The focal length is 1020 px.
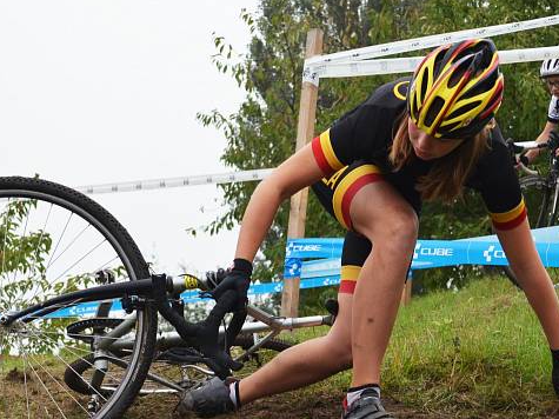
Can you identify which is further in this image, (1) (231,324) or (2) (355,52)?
(2) (355,52)

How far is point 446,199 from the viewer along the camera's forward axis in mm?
3650

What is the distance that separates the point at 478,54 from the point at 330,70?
135 inches

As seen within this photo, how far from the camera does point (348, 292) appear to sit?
397 centimetres

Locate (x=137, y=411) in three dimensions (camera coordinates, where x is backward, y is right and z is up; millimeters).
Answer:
(-4592, -644, -913)

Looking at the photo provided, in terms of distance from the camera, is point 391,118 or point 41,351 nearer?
point 391,118

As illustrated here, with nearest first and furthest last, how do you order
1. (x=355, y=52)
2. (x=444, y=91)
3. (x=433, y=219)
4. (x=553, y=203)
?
(x=444, y=91)
(x=355, y=52)
(x=553, y=203)
(x=433, y=219)

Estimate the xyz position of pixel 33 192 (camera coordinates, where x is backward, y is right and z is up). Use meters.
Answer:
(-3.85, -0.93, 0.06)

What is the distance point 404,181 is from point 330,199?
38 cm

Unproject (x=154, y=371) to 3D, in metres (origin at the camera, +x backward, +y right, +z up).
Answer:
(-5.39, -0.66, -0.86)

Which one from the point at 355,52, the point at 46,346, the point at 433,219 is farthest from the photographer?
the point at 433,219

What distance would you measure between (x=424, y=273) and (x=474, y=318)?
840cm

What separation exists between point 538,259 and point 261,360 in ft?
6.71

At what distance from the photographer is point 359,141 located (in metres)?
3.58

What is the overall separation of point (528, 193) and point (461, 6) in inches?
281

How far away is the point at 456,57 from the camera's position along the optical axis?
338 centimetres

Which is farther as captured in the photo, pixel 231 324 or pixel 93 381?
pixel 93 381

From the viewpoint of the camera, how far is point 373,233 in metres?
3.70

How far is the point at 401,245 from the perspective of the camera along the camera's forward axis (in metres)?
3.64

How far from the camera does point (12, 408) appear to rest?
479cm

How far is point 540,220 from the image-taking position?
27.6 feet

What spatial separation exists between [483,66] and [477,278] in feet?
35.7

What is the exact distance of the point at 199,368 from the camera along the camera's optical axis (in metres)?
4.39
